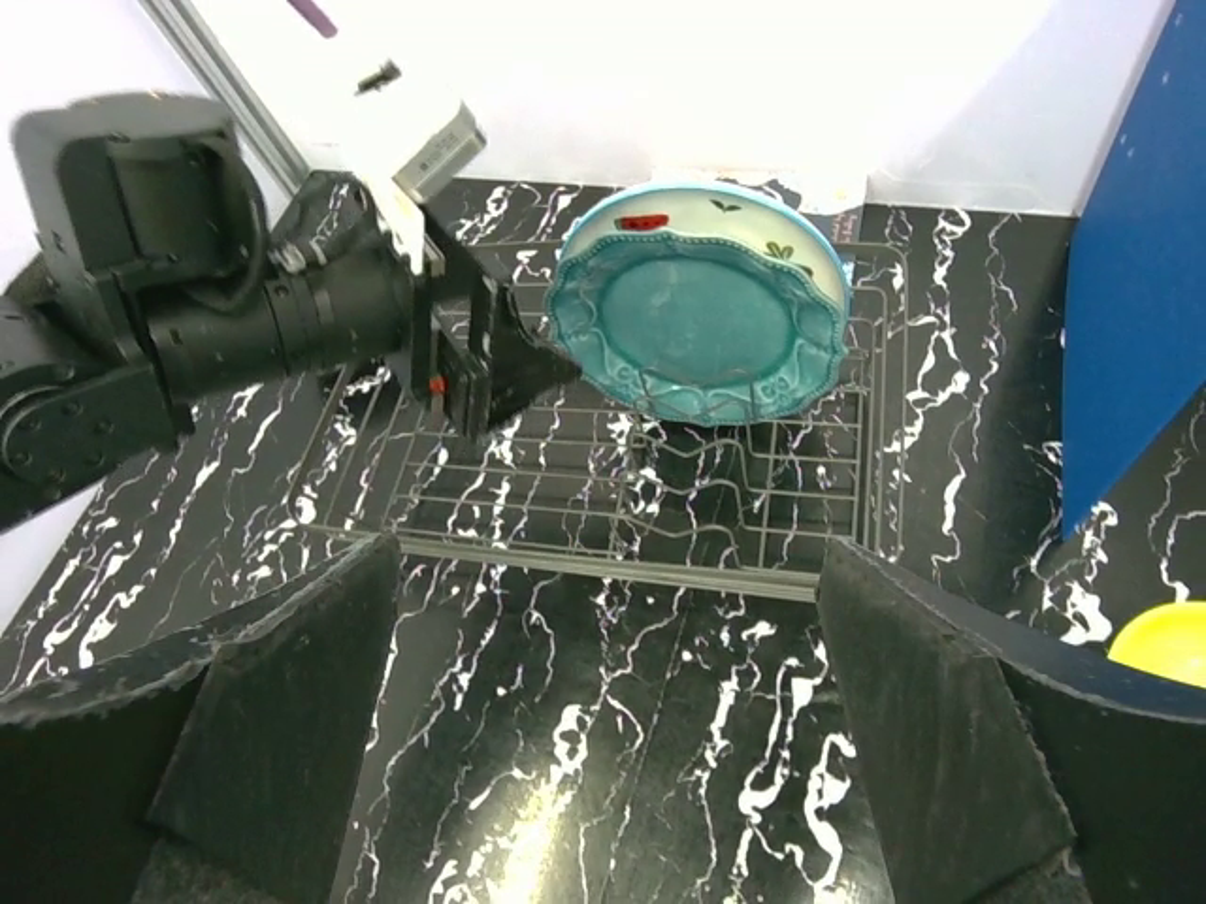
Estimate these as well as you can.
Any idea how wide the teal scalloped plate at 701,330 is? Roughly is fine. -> Approx. 20cm.
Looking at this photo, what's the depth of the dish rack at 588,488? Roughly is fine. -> Approx. 60cm.
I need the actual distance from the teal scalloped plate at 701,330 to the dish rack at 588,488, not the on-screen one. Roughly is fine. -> Approx. 16cm.
